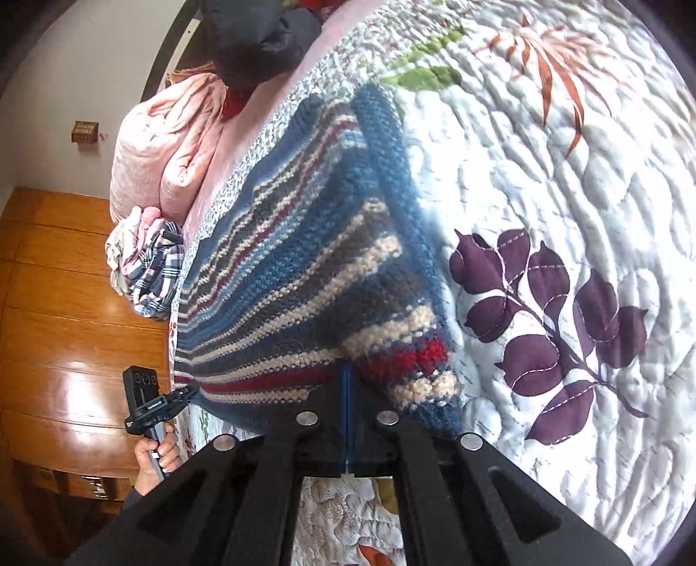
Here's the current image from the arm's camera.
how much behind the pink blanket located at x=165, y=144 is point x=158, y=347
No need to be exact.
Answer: 110 cm
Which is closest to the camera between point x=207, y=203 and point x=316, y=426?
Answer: Point x=316, y=426
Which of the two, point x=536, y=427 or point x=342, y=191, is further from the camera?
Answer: Point x=342, y=191
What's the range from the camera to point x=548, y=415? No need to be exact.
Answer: 6 cm
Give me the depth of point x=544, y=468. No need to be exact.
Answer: 6 cm
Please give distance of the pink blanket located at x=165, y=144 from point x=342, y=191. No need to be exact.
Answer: 80 cm
